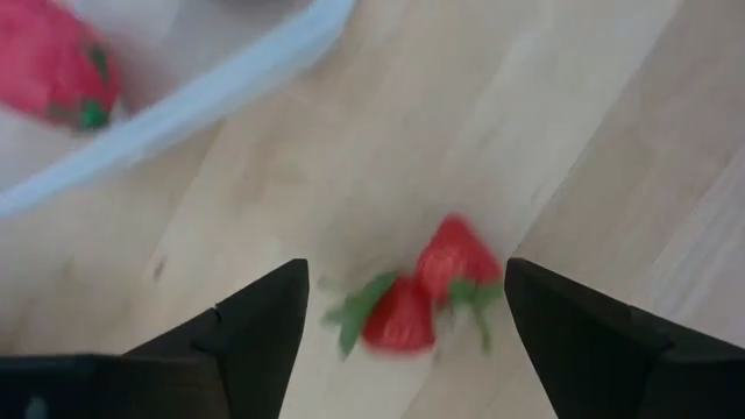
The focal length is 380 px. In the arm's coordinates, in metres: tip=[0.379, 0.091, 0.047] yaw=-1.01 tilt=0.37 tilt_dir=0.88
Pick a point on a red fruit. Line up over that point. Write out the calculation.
Red fruit: pixel (456, 257)
Where the gripper would land: (413, 264)
Gap right in the image ≈ 0.015 m
Gap up in the image ≈ 0.003 m
Image right, in the arm's axes = (cos(yaw), sin(yaw)) = (cos(-1.01), sin(-1.01)) = (0.532, -0.847)
Image up, in the arm's axes = (-sin(yaw), cos(yaw)) = (0.847, 0.532)
Move = gap right × image right + gap up × image up = 0.015 × (0.532, -0.847) + 0.003 × (0.847, 0.532) = (0.011, -0.011) m
Goal = tip + move = (0.379, 0.091) + (0.011, -0.011) = (0.390, 0.080) m
Length of the move = √(0.011² + (-0.011)²) = 0.016 m
Lined up to begin with (within 0.02 m)? 0.016 < 0.02, so yes
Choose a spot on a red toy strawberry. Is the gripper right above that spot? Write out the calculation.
Red toy strawberry: pixel (384, 313)
Where the gripper would land: (413, 264)
Gap right in the image ≈ -0.010 m
Gap up in the image ≈ -0.017 m
Image right, in the arm's axes = (cos(yaw), sin(yaw)) = (cos(-1.01), sin(-1.01)) = (0.532, -0.847)
Image up, in the arm's axes = (-sin(yaw), cos(yaw)) = (0.847, 0.532)
Move = gap right × image right + gap up × image up = -0.010 × (0.532, -0.847) + (-0.017) × (0.847, 0.532) = (-0.020, -0.001) m
Goal = tip + move = (0.379, 0.091) + (-0.020, -0.001) = (0.359, 0.090) m
Length of the move = √((-0.020)² + (-0.001)²) = 0.02002 m
Lined up (within 0.02 m)? 0.02002 ≥ 0.02, so no
